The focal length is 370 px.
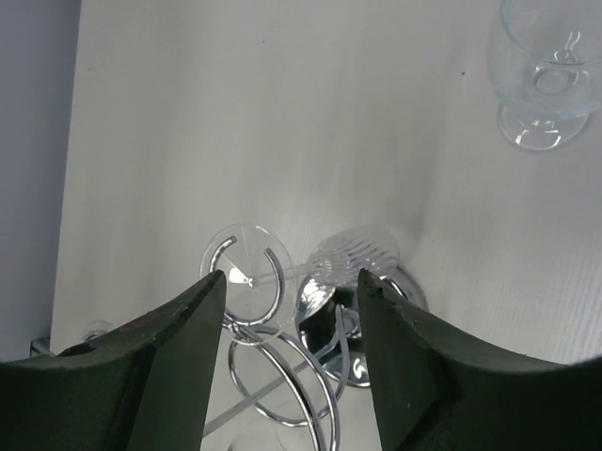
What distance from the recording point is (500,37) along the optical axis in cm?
33.1

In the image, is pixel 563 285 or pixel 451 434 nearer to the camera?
pixel 451 434

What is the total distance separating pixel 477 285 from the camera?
0.346m

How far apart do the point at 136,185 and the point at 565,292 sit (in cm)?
56.9

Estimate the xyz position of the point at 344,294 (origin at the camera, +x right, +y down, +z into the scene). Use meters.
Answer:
(0.047, 0.071, 0.396)

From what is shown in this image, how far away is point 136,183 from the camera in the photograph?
581 millimetres

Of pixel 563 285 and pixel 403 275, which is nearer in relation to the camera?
pixel 563 285

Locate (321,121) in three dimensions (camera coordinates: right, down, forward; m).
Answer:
(0.023, -0.123, 0.422)

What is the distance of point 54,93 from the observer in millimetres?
690

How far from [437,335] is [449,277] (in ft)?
0.977

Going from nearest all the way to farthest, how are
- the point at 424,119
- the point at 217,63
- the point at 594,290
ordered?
the point at 594,290, the point at 424,119, the point at 217,63

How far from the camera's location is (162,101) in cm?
54.9

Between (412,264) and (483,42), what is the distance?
0.220m

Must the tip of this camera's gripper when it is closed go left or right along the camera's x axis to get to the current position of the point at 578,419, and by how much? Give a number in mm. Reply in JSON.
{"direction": "right", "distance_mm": 33}

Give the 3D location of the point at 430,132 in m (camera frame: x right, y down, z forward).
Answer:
(0.128, -0.096, 0.364)

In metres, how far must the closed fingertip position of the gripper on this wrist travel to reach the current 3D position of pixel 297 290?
0.284

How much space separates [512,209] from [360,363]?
21.3cm

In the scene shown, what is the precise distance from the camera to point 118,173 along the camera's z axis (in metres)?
0.604

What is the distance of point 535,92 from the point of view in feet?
1.046

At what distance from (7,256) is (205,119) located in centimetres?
49.8

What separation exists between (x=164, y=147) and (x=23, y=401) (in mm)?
552

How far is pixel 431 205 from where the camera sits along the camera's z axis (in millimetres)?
365

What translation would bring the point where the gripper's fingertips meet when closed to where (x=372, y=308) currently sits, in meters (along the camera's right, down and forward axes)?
(0.027, 0.006, -0.027)

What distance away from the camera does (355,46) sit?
0.399 meters

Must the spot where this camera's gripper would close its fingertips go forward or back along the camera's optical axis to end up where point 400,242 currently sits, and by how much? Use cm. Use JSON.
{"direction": "forward", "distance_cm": 23.2}

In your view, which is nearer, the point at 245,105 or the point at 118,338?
the point at 118,338

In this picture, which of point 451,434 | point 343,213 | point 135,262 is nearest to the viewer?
point 451,434
